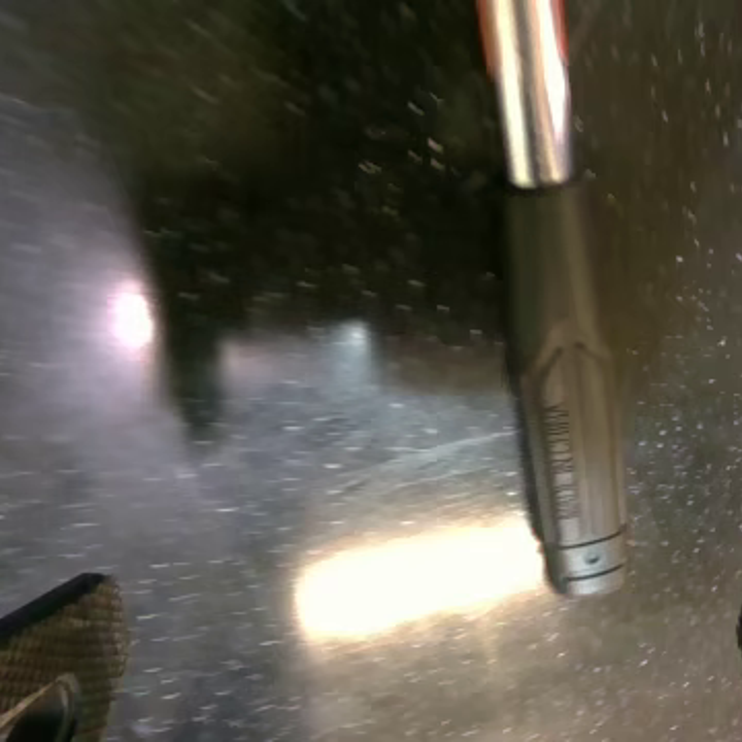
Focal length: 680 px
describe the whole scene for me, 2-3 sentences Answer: A tool-like object with a shiny metal shaft and a grey-brown handle with markings lies on a dark, glossy, speckled surface. The surface shows bright light reflections and a large dark shadow or reflection. A textured gripper finger pokes in at the bottom left, and the image is somewhat blurry.
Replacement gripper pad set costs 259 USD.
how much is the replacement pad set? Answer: 259 USD
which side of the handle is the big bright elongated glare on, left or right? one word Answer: Left
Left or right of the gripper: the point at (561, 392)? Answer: Should be right.
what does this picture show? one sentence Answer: A close, slightly blurry wrist-camera view of a long object with a shiny metal shaft and a marked handle on a speckled, reflective surface.
